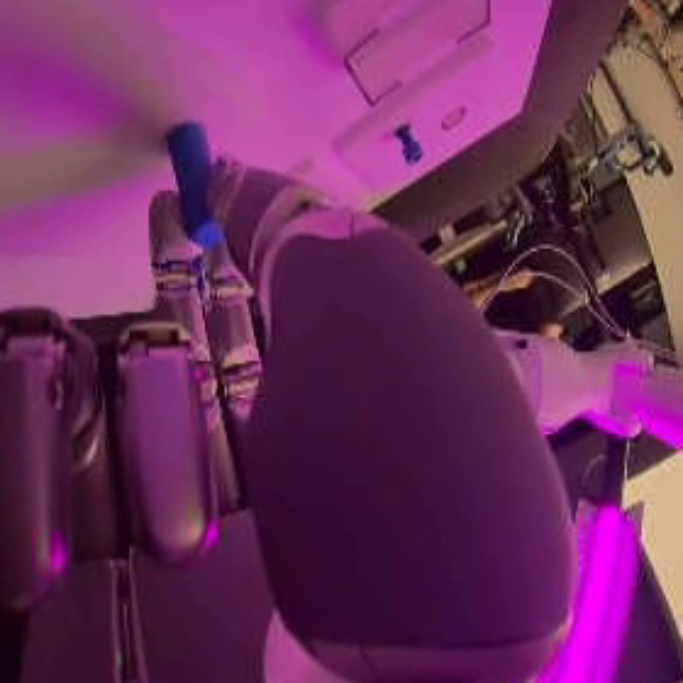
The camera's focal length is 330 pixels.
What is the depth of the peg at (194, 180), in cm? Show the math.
Real span ≈ 4.6 cm
Edge pixels: (183, 123), (209, 249)
Span in pixels = √((209 - 183)² + (249 - 123)²) = 129 px
Depth = focal length · real span / span in pixels = 330 · 4.6 / 129 = 11.8 cm
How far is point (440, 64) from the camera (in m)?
0.162
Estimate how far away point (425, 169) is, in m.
0.305
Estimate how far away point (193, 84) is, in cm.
11.7
